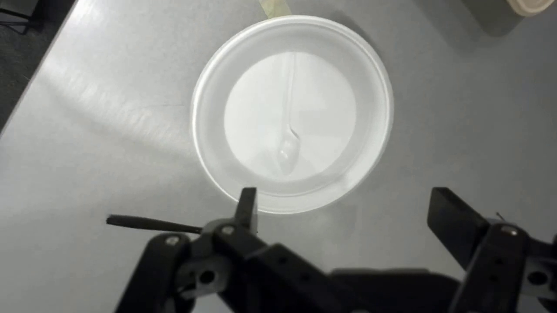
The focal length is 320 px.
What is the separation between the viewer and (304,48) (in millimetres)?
329

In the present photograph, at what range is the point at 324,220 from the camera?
430 millimetres

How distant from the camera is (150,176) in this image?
359 millimetres

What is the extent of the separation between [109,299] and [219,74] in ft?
1.07

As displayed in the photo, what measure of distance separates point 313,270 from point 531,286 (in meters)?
0.09

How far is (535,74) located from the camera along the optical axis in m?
0.40

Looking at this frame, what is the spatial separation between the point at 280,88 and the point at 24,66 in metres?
0.95

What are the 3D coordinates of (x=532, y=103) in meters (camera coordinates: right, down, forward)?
(0.331, -0.071, 0.419)

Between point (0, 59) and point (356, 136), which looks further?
point (0, 59)

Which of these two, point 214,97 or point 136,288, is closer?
point 136,288

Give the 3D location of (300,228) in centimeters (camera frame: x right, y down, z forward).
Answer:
(2.7, 9.5, 42.8)

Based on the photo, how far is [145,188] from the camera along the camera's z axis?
1.193 ft

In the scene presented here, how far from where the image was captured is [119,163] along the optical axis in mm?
346

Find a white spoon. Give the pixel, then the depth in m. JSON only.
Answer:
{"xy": [287, 148], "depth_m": 0.373}

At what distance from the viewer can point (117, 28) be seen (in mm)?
296

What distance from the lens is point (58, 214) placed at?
1.165 feet

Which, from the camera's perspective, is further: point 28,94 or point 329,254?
point 329,254

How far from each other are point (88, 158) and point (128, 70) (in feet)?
0.34
